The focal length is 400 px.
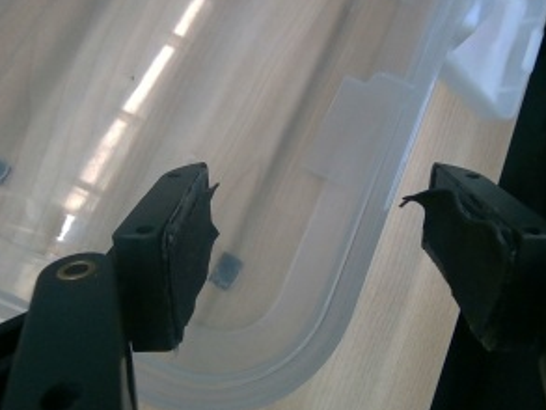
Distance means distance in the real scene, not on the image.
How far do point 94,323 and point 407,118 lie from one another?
0.304ft

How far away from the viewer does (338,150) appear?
21.3cm

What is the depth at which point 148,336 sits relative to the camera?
82mm

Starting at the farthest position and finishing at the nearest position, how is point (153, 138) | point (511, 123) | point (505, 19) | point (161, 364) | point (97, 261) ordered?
1. point (511, 123)
2. point (153, 138)
3. point (161, 364)
4. point (505, 19)
5. point (97, 261)

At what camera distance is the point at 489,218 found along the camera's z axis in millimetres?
81

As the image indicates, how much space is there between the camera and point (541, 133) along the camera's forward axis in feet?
0.799

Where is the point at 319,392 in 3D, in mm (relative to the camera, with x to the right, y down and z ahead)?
(22, 88, 189)

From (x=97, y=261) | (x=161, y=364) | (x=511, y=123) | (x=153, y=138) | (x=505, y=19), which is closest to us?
(x=97, y=261)

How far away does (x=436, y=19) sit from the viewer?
126 millimetres

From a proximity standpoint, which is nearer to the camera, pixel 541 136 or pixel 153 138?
pixel 153 138

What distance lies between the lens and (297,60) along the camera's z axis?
0.724 feet

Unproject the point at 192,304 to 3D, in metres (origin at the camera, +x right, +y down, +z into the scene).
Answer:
(-0.018, 0.022, 0.091)

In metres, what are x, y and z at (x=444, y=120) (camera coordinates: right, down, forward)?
(0.097, -0.048, 0.222)

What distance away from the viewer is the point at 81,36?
0.213 m

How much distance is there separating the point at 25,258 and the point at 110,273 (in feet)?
0.475

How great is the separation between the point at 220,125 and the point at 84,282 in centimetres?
14.9

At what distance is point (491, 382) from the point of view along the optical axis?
225 millimetres

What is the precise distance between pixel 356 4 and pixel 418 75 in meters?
0.140

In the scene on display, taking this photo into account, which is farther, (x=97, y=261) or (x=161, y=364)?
(x=161, y=364)

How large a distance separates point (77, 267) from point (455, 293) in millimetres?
80

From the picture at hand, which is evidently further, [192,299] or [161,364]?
[161,364]

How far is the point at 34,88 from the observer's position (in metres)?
0.205

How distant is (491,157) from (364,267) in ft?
0.320
